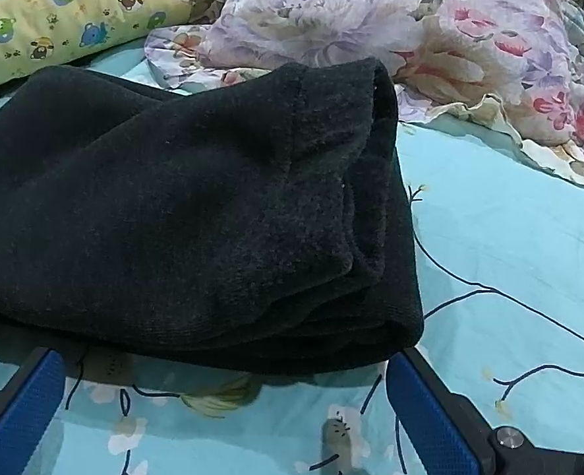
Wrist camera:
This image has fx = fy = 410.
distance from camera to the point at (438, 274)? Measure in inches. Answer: Estimated at 7.7 in.
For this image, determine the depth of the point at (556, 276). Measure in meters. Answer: I'd say 0.191 m.
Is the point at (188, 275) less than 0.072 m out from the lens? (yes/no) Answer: no
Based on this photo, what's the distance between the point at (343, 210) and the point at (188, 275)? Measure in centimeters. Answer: They're about 5.6 cm apart.
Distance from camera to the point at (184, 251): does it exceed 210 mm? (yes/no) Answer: no
